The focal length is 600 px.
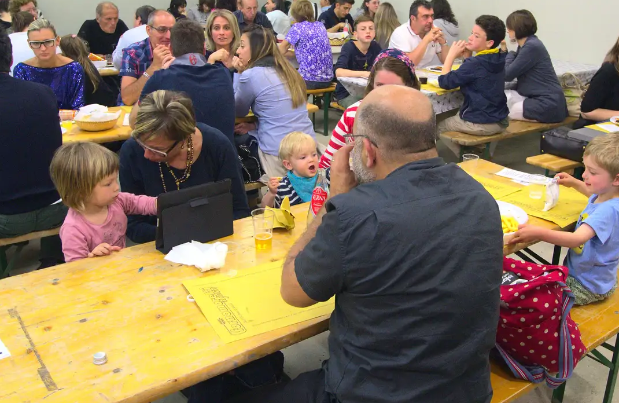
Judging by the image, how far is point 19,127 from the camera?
308 cm

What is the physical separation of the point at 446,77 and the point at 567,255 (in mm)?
2688

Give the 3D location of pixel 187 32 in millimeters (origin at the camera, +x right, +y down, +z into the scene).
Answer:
(-784, -1088, 3882)

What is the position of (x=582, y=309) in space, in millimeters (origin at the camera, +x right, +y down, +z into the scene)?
(1122, 444, 2431)

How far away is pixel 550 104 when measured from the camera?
17.2 ft

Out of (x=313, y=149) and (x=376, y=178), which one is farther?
(x=313, y=149)

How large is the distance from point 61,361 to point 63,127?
8.87 feet

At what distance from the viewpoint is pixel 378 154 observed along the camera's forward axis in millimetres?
1660

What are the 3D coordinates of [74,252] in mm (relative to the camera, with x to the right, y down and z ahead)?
(-898, 193, 2394)

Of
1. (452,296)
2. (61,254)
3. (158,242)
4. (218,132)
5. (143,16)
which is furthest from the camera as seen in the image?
(143,16)

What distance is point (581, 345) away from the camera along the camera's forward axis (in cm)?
207

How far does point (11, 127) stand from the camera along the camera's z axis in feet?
10.0

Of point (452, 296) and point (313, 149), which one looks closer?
point (452, 296)

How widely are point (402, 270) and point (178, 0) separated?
26.3 ft

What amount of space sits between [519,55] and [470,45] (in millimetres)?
660

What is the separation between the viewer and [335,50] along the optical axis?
25.3 ft

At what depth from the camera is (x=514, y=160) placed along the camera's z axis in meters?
5.98

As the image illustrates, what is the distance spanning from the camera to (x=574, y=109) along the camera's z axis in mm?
5735

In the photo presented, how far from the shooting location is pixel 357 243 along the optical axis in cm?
147

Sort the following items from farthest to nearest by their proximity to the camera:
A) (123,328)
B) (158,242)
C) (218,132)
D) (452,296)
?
(218,132), (158,242), (123,328), (452,296)

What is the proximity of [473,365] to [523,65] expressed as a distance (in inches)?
166

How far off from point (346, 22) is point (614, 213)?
7091mm

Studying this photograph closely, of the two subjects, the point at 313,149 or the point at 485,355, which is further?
the point at 313,149
